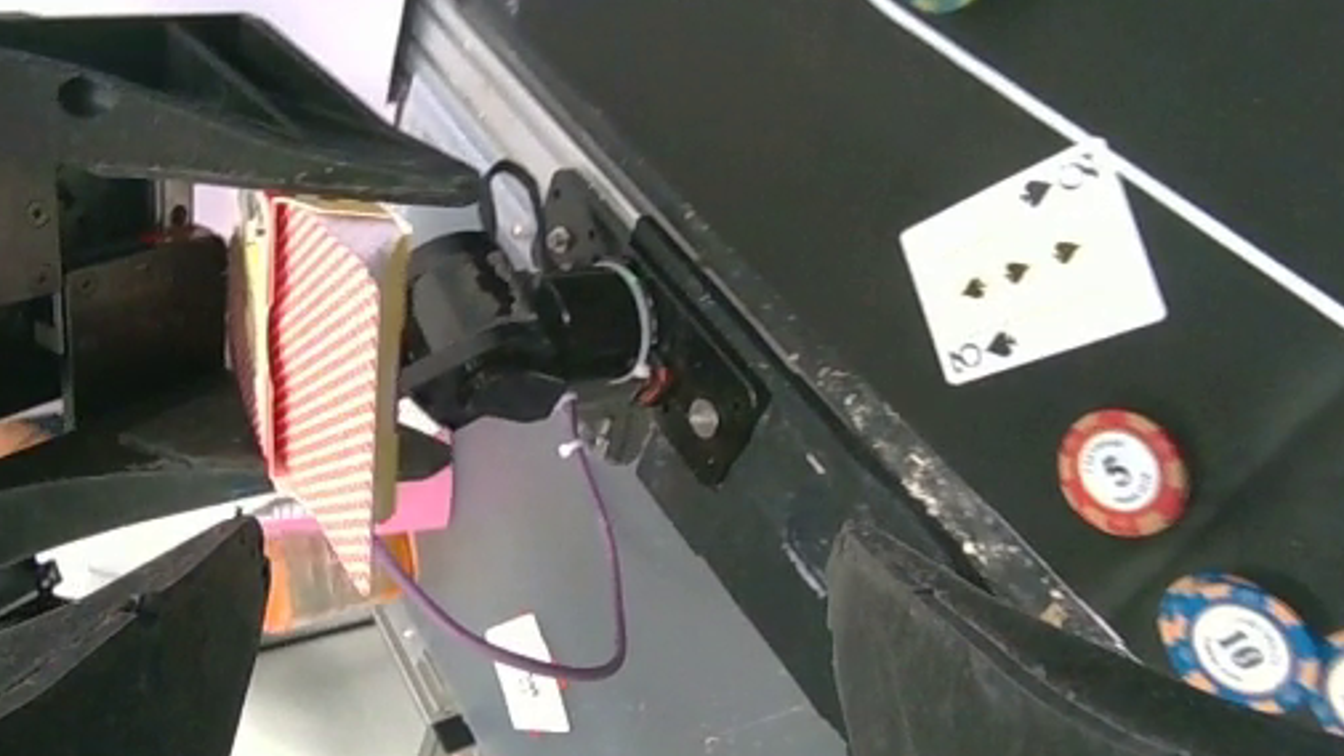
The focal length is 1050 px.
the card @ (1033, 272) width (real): 0.08 m
